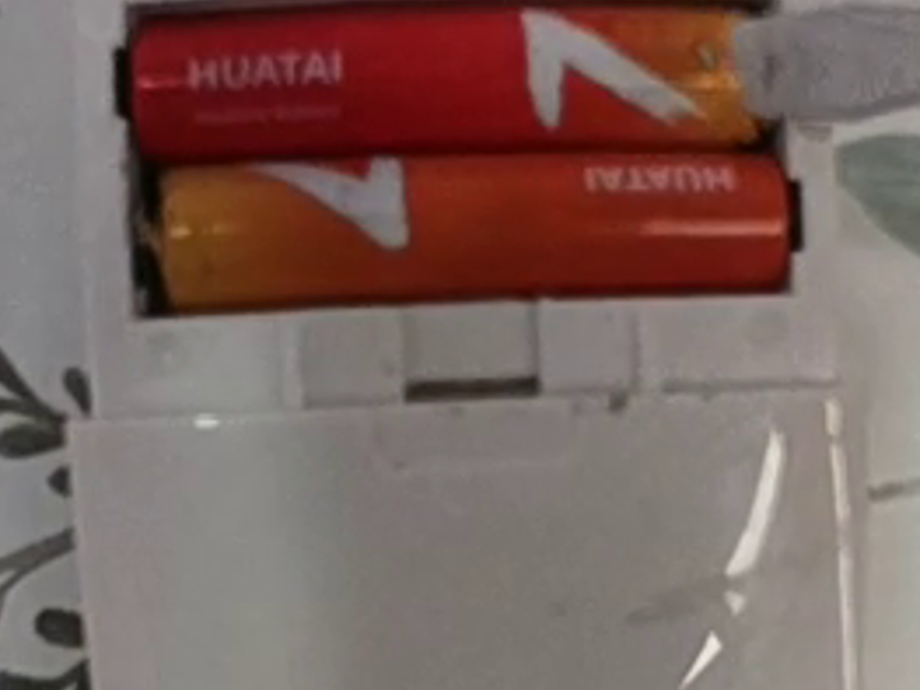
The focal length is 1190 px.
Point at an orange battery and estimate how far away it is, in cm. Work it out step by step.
Location: (390, 229)
Edge pixels: (152, 240), (791, 218)
Span in pixels = √((791 - 152)² + (240 - 218)²) = 639 px
Physical span ≈ 4.3 cm
Distance from the camera = focal length × physical span / span in pixels = 1190 × 4.3 / 639 = 8.0 cm
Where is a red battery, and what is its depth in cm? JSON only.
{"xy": [351, 78], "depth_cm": 7.5}
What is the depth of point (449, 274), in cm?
7.8
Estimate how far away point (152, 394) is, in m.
0.08
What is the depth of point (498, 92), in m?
0.08
